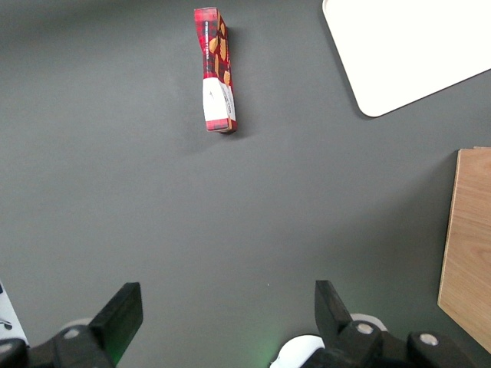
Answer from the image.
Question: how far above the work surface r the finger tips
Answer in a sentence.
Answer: To bring its tips level with the work surface, the hand must descend 19.3 in.

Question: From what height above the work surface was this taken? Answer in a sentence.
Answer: The camera is 25.4 in above the work surface.

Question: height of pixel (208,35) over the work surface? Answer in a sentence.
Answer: Measured up from the work surface, pixel (208,35) is at 3.6 in.

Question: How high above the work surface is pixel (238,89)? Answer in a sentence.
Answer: Relative to the work surface, the height of pixel (238,89) is 0.0 in.

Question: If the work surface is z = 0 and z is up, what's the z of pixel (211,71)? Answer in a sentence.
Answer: Measured up from the work surface, pixel (211,71) is at 3.5 in.

